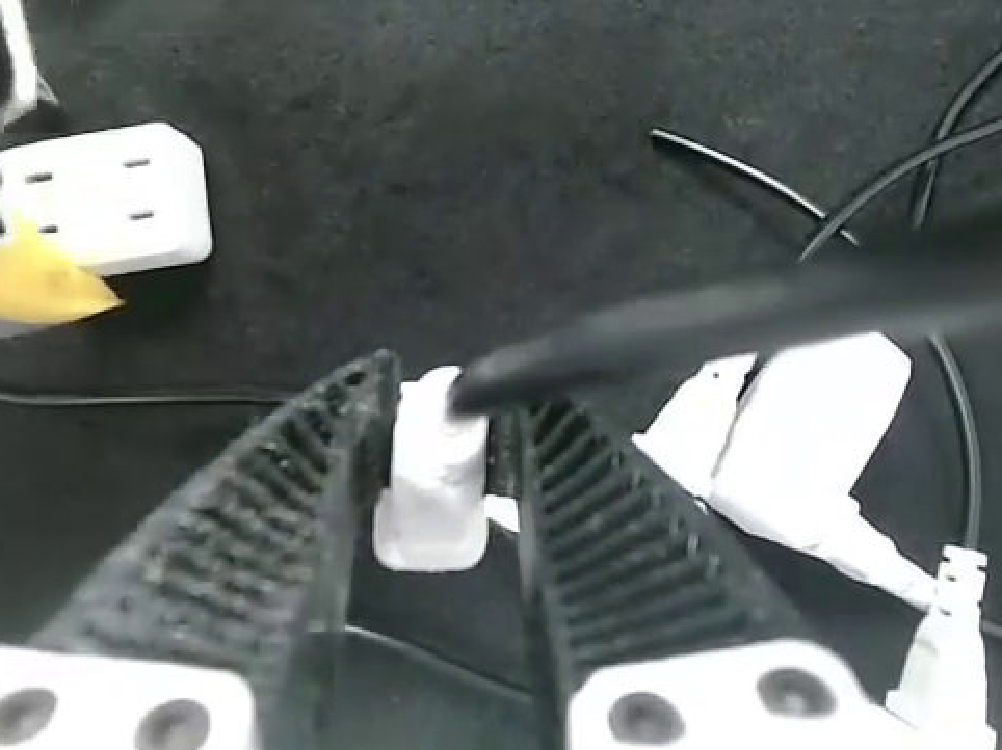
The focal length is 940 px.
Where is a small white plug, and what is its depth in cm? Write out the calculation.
Position in the image: (435, 491)
Endpoints: (390, 464), (485, 475)
Apparent span = sqrt((485 - 390)^2 + (475 - 464)^2) = 96 px
Real span ≈ 1.2 cm
Depth = focal length * real span / apparent span = 940 * 1.2 / 96 = 11.8 cm
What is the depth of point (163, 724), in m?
0.073
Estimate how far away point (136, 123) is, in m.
0.234
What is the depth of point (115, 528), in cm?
21.2
